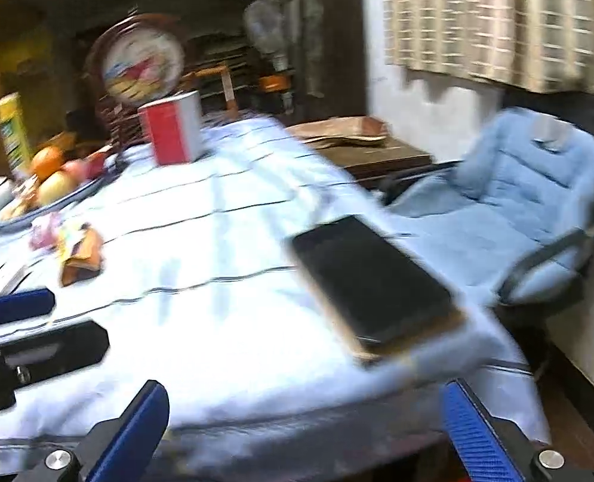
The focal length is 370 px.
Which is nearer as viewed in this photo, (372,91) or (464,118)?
(464,118)

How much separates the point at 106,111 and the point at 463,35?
38.89 inches

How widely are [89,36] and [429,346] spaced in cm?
538.9

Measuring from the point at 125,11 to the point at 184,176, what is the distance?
468.7 cm

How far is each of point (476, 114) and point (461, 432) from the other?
128.4 centimetres

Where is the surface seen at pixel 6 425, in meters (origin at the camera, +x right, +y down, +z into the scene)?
(-0.215, 0.125, 0.179)

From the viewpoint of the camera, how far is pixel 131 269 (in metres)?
0.369

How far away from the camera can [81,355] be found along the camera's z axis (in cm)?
11.5

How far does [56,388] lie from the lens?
212mm

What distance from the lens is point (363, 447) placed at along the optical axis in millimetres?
227

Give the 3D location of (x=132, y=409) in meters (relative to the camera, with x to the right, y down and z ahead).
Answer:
(-0.046, 0.045, 0.086)

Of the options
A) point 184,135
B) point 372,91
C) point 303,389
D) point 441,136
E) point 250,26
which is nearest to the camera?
point 303,389

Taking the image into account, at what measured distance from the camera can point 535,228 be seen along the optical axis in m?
0.812

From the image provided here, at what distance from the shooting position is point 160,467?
0.194m

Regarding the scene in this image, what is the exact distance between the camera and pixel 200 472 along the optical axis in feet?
0.651

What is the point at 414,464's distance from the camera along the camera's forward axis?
359 millimetres

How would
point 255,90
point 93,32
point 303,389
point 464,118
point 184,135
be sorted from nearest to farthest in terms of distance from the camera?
point 303,389 → point 184,135 → point 464,118 → point 255,90 → point 93,32

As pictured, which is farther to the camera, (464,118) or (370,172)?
(370,172)

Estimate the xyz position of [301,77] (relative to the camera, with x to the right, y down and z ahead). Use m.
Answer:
(0.025, -1.092, 2.274)

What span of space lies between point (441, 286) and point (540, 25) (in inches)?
32.35

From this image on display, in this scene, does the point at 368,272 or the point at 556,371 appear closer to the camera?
the point at 368,272

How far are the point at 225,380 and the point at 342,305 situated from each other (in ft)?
0.303

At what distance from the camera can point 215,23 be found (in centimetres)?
435.5
